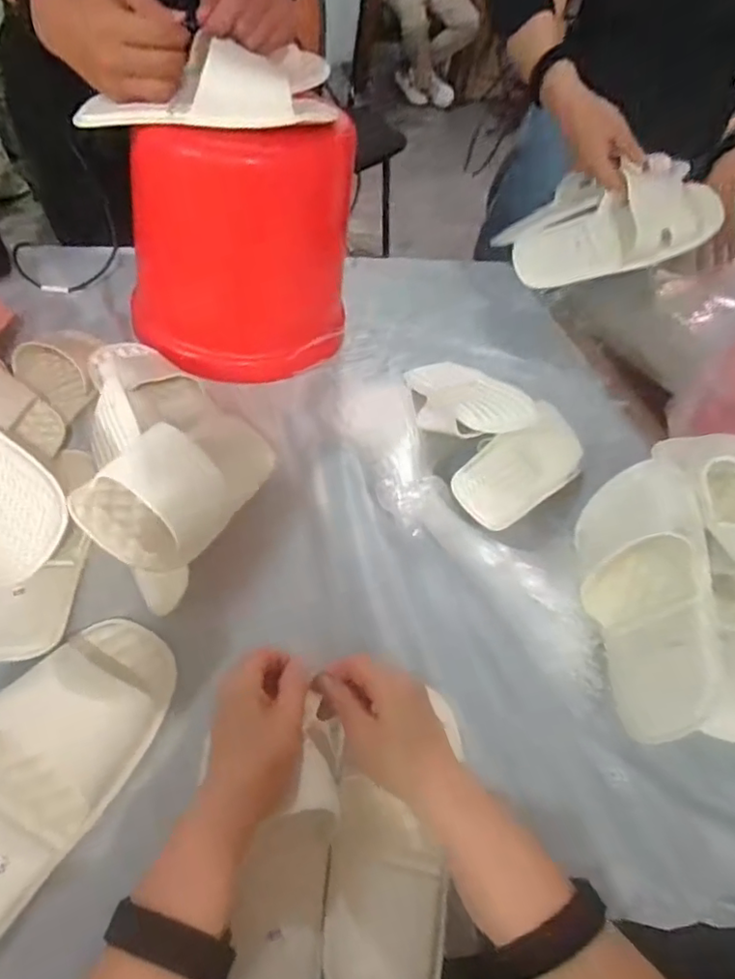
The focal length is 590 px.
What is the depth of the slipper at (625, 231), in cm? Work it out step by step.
Edges: (511, 254), (720, 198)
True span across the view ≈ 30.9 cm
Apparent span = √((720 − 511)² + (254 − 198)²) = 216 px
Depth = focal length × true span / apparent span = 590 × 30.9 / 216 = 84.4 cm
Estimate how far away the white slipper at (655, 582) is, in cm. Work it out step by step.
Edges: (632, 467), (664, 744)
True span across the view ≈ 24.7 cm
Apparent span = √((664 − 632)² + (744 − 467)²) = 279 px
Depth = focal length × true span / apparent span = 590 × 24.7 / 279 = 52.2 cm
